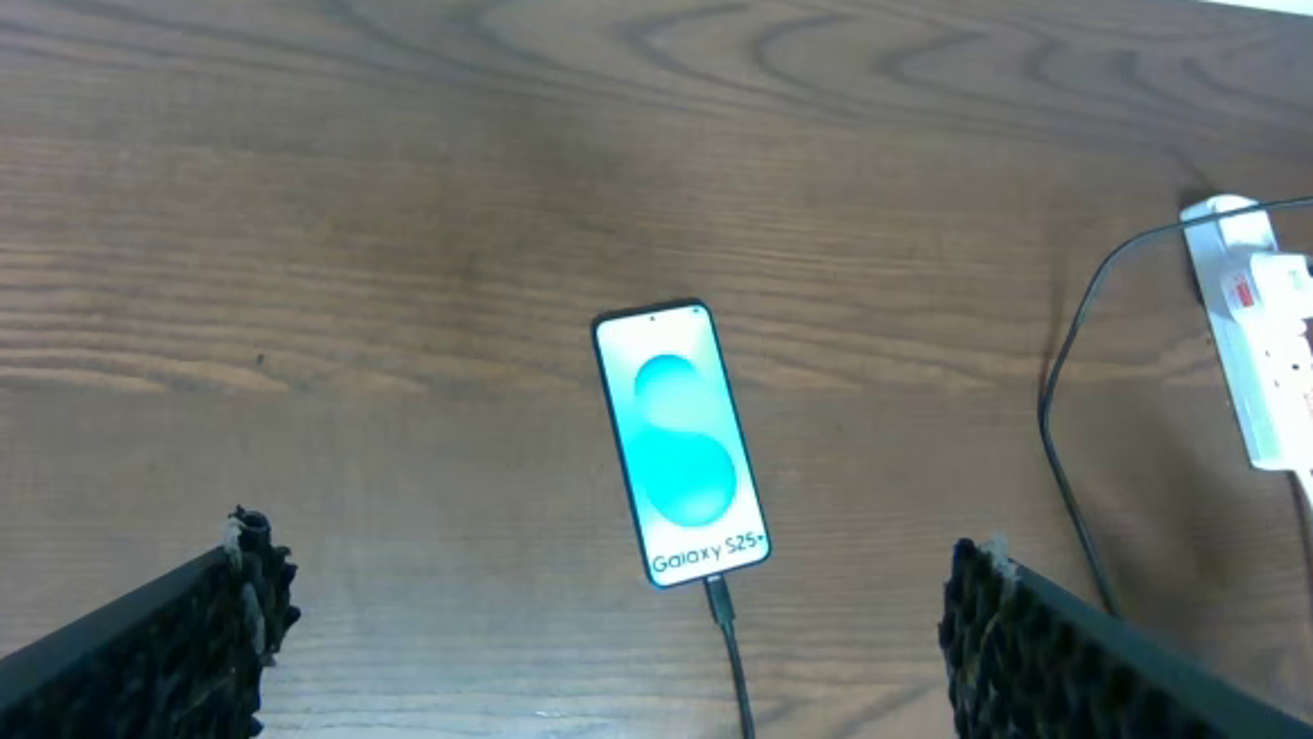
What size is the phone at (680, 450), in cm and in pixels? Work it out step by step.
Physical size ≈ 15.8 cm
Opposite edges: (644, 308), (712, 572)
Apparent size = √((712 - 644)² + (572 - 308)²) = 273 px
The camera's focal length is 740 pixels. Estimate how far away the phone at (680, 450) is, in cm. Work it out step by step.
Distance = focal length × physical size / apparent size = 740 × 15.8 / 273 = 42.8 cm
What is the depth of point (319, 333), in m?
0.41
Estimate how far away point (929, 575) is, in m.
0.45
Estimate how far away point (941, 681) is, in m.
0.43
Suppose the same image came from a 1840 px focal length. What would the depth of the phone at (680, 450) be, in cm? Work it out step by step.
Distance = focal length × physical size / apparent size = 1840 × 15.8 / 273 = 106.5 cm
